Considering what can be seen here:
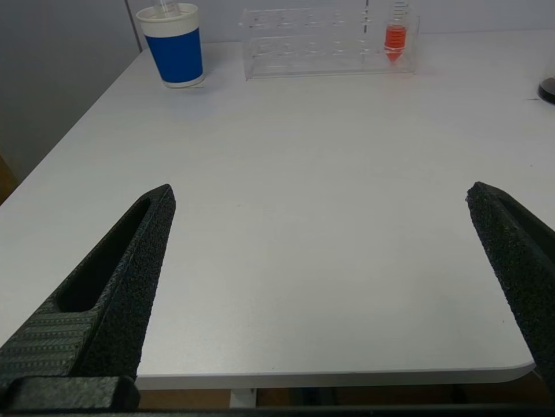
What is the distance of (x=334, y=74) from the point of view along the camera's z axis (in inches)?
20.90

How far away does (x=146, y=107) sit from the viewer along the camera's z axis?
0.50m

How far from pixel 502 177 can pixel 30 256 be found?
410 millimetres

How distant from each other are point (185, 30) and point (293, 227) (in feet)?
1.07

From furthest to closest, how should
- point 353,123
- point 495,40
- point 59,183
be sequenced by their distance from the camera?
point 495,40 → point 353,123 → point 59,183

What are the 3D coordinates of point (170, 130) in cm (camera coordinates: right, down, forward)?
(-12.5, -9.1, 44.2)

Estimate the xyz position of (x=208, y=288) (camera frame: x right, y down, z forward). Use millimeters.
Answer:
(-48, 57, 269)

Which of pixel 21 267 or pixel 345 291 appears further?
pixel 21 267

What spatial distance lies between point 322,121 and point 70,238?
28.1 cm

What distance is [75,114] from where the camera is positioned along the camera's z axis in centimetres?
84.5

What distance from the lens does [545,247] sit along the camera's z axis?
0.293ft

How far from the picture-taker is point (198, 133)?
0.43 m

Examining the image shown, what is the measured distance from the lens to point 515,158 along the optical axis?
0.35 meters

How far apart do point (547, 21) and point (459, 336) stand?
2.166ft

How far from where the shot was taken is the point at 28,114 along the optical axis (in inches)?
33.87

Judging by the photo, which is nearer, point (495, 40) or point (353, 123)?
point (353, 123)

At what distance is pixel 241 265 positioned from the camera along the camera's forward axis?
28.2 centimetres

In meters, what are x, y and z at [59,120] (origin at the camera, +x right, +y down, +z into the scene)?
(-0.492, -0.199, 0.861)

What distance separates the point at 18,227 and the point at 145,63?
1.266ft

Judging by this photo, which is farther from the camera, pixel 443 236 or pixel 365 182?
pixel 365 182

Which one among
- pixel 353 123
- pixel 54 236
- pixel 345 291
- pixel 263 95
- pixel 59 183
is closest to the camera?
pixel 345 291

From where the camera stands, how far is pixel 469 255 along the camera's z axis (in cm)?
26.8

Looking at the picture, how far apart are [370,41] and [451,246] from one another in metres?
0.39
